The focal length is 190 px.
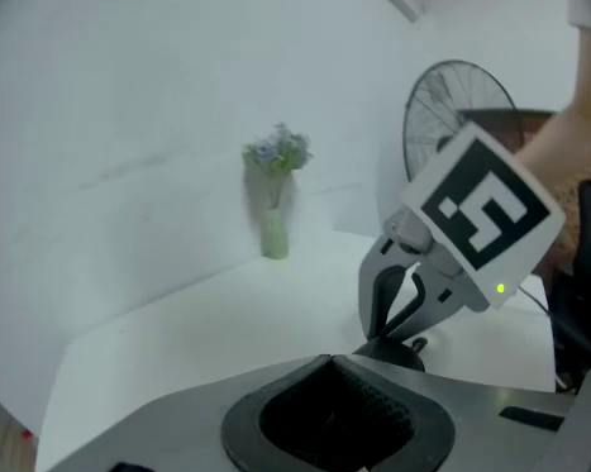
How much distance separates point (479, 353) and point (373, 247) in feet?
0.607

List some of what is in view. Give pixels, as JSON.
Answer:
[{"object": "case", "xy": [328, 418]}]

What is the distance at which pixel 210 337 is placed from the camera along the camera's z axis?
0.254 m

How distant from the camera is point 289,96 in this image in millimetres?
498

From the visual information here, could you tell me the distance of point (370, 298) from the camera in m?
0.168

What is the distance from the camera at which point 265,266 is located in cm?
45.8

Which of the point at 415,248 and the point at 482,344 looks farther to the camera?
the point at 482,344

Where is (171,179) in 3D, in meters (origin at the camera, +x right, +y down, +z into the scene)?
(-0.265, -0.125, 0.381)

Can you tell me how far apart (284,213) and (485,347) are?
0.520 metres

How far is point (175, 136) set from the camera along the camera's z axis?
370 mm

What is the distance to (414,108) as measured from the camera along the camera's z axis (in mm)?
566

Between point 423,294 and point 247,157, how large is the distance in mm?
470

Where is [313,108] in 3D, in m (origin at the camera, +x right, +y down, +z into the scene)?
(0.044, -0.398, 0.547)

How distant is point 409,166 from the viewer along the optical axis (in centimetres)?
62.3

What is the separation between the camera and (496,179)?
2.48 inches

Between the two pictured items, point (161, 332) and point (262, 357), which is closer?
point (262, 357)

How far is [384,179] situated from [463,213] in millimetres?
821

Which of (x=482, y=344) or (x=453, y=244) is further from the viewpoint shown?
(x=482, y=344)
